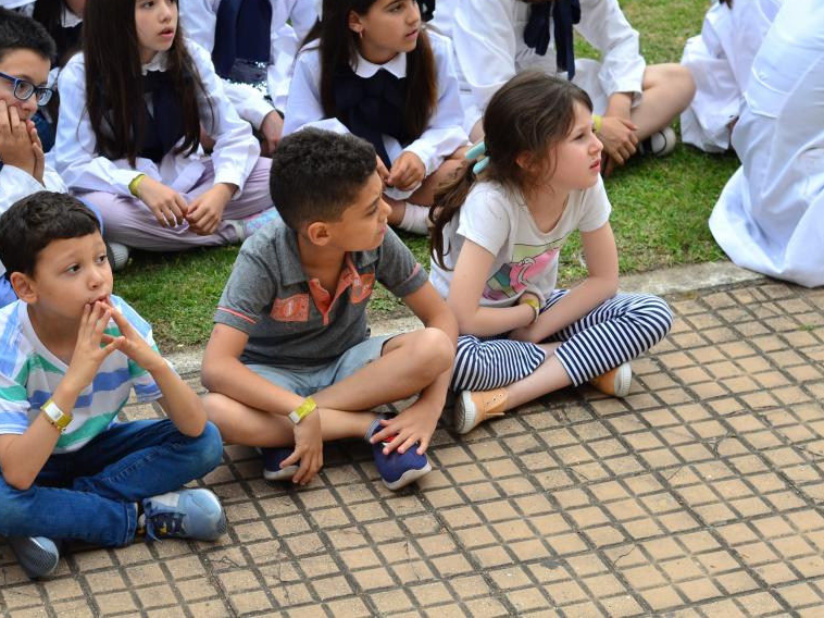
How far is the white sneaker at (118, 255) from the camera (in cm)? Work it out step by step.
Edge pixels: (118, 243), (118, 271)
Real size across the line of sight ≈ 8.7 cm
Apparent size = 271 - 243 = 28 px
Focal length ≈ 2640 px
Depth = focal length * real size / apparent size = 2640 * 8.7 / 28 = 820.3 cm
